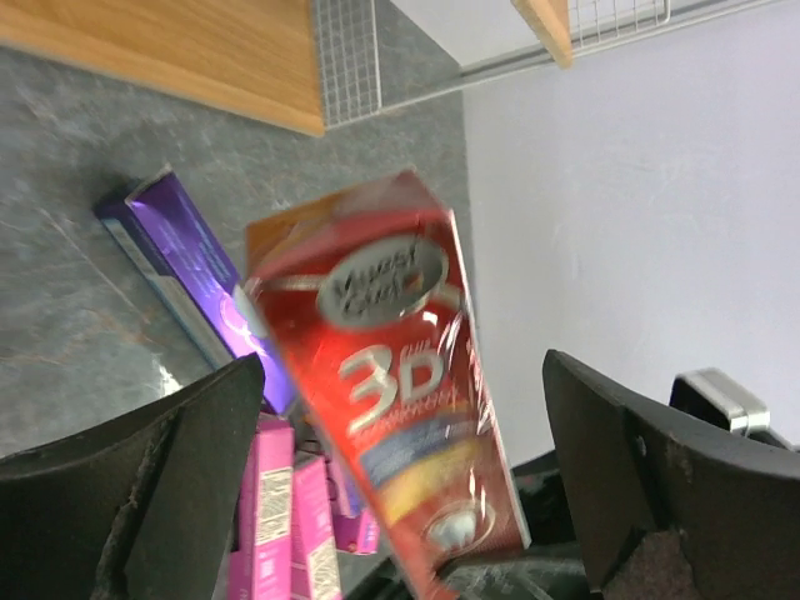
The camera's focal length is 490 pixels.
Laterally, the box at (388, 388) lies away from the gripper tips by 0.4 centimetres left.
